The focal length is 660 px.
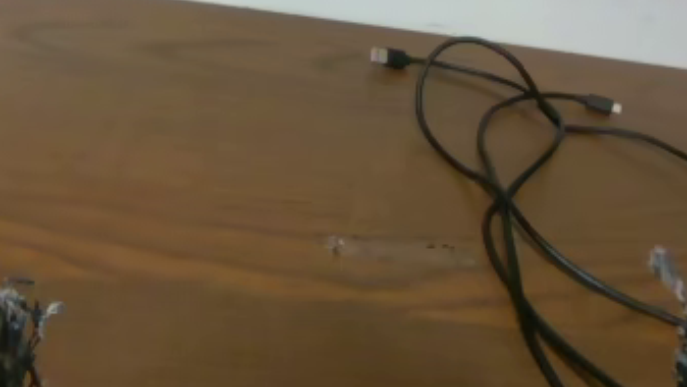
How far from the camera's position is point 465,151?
0.457 meters

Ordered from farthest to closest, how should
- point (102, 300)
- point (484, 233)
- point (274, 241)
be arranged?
point (484, 233) > point (274, 241) > point (102, 300)

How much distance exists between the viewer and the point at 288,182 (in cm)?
40.3

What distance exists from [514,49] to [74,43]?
15.12 inches

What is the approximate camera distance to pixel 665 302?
0.365 metres

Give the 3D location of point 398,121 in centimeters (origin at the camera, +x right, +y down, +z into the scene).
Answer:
(4.0, -5.3, 47.7)

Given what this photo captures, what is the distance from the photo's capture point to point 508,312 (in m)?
0.343

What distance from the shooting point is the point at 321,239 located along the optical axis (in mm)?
365

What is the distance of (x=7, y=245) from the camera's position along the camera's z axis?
32.8 centimetres

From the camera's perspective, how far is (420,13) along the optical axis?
0.601 m

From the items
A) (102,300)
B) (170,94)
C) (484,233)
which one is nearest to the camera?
(102,300)

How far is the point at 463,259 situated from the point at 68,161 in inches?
9.24

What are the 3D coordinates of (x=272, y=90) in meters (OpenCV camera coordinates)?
(-0.053, -0.077, 0.487)

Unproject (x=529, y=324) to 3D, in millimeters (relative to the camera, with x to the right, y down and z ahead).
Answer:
(92, 64, 335)

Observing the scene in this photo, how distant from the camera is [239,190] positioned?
1.277ft

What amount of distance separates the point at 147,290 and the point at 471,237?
7.10 inches

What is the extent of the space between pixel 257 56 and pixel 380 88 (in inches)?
4.08

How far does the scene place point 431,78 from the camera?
539mm

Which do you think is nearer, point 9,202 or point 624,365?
point 624,365

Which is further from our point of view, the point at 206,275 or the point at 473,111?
the point at 473,111

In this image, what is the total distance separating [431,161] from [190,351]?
21.2 centimetres

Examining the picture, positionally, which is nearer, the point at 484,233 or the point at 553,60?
the point at 484,233

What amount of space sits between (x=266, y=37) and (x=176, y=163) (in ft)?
0.654
